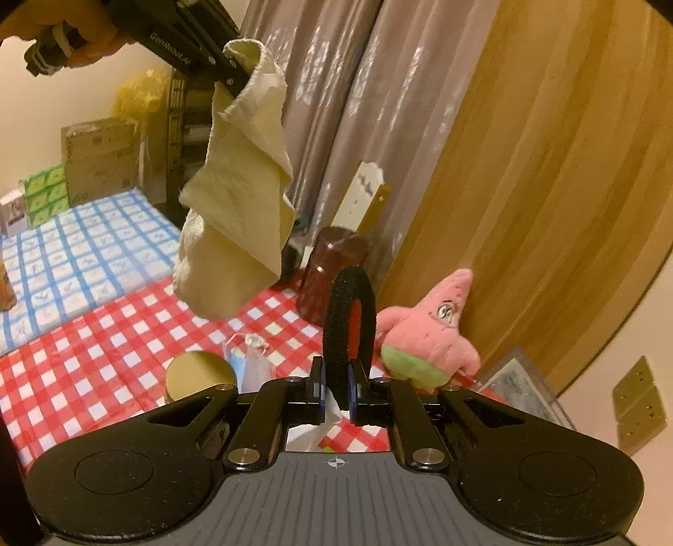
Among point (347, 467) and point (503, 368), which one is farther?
point (503, 368)

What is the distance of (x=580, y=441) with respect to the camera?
5.2cm

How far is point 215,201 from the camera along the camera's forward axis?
0.733 feet

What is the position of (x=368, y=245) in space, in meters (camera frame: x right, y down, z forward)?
(0.065, -0.086, 0.624)

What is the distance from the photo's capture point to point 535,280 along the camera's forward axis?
21.01 inches

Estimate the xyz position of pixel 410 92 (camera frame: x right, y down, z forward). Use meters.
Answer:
(0.357, -0.942, 1.265)

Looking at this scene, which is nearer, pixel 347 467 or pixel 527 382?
pixel 347 467

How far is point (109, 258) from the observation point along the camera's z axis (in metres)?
1.003

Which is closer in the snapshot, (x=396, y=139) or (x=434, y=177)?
(x=434, y=177)

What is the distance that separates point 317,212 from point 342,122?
55.7cm

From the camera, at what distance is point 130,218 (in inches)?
49.31

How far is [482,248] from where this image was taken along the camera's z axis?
57.7 cm

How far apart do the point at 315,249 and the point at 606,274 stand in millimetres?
596

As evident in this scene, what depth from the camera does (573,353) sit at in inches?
20.59

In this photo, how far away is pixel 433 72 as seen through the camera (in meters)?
1.189

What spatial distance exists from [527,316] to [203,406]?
65.1 cm

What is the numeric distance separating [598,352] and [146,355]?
89.6cm

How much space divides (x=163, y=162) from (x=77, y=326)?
183.6cm

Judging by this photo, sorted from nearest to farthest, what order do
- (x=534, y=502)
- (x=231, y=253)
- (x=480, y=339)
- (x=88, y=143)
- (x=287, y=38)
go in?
(x=534, y=502), (x=231, y=253), (x=480, y=339), (x=88, y=143), (x=287, y=38)

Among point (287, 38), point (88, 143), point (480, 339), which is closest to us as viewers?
point (480, 339)

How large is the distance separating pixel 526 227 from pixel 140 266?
4.002ft

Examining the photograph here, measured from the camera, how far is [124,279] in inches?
37.36

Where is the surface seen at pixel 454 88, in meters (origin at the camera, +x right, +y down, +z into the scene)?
(0.553, -0.938, 1.179)
